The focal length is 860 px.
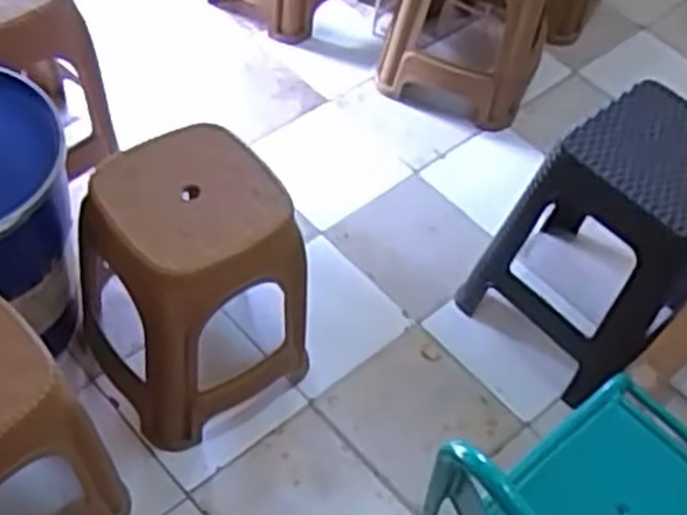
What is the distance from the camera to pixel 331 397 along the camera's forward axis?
1.584 m

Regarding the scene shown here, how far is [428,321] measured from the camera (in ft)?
5.664

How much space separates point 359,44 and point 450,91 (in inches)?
11.49

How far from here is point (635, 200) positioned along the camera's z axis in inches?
54.27

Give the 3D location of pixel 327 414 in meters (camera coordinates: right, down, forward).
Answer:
(-0.031, 0.291, 1.571)

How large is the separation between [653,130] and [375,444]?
2.331 feet

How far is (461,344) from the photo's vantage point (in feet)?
5.620

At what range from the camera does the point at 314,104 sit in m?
2.043

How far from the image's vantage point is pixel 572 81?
220.6 cm

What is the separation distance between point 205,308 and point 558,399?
28.35 inches

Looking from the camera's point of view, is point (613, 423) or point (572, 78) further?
point (572, 78)

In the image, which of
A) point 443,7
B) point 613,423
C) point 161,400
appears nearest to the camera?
point 613,423

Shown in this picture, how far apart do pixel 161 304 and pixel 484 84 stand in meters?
1.046

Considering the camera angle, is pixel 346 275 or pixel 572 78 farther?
pixel 572 78

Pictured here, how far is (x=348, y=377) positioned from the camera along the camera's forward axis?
162.7 centimetres

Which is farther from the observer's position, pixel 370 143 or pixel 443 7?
pixel 443 7

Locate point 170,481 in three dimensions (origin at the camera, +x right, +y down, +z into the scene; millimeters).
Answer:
(-303, 393, 1460)

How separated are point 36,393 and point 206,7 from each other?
4.640ft

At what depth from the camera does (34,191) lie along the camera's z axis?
4.310ft

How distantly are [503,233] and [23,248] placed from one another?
870 millimetres

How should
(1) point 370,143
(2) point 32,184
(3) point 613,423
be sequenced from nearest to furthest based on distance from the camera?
(3) point 613,423, (2) point 32,184, (1) point 370,143

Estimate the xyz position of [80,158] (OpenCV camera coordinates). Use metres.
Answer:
(-0.522, -0.196, 1.689)

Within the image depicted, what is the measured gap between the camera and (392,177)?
1.967 m
